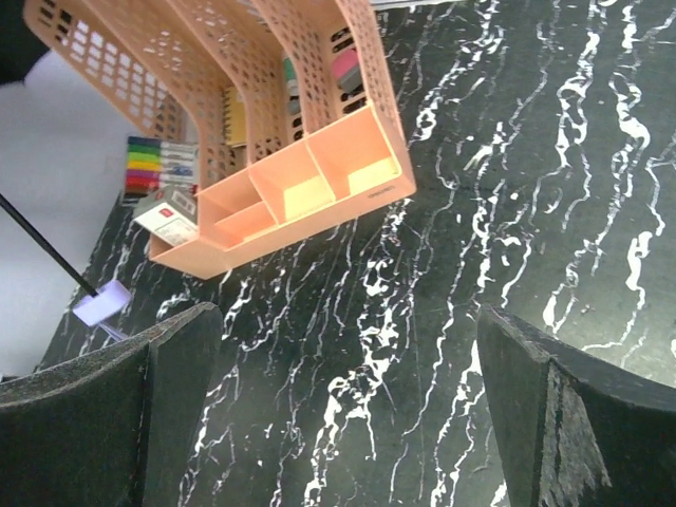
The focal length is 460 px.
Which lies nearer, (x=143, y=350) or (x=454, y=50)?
(x=143, y=350)

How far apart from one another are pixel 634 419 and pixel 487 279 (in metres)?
0.388

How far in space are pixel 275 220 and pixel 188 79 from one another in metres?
0.249

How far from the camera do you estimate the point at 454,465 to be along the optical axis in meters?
0.394

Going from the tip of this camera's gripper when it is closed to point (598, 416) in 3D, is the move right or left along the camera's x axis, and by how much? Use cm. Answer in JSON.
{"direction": "right", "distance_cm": 3.9}

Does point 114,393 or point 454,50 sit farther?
point 454,50

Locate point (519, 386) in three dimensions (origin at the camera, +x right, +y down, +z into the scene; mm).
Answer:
(43, 31, 105)

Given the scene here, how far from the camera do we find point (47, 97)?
78.0 centimetres

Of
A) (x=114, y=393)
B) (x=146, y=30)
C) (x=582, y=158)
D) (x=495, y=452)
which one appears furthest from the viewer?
(x=146, y=30)

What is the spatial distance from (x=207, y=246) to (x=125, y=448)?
0.486 meters

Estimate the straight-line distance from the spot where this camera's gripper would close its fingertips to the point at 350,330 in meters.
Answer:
0.353

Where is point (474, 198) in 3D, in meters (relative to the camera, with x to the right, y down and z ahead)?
(0.143, -0.058, 0.469)

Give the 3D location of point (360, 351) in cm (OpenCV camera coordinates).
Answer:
(2.4, 10.3, 48.1)

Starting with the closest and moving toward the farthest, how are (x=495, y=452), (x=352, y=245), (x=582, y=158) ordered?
(x=495, y=452) < (x=582, y=158) < (x=352, y=245)

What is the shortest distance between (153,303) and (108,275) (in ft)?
0.470

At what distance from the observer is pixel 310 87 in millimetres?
567

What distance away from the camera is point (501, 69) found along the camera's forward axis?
1.655 feet

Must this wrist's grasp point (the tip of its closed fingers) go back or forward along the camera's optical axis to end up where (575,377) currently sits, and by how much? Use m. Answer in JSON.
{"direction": "back", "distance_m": 0.070}

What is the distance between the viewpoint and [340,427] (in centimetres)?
46.4

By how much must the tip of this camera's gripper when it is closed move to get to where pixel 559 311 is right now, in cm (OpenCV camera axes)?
(19.2, 3.2, 24.0)

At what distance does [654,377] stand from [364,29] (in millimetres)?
483

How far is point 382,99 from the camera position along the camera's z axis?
1.733ft

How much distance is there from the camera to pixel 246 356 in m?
0.563

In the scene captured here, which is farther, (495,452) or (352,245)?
(352,245)

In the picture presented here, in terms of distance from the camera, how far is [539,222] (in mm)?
424

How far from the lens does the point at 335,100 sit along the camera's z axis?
24.20 inches

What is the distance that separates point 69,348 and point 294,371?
46.0cm
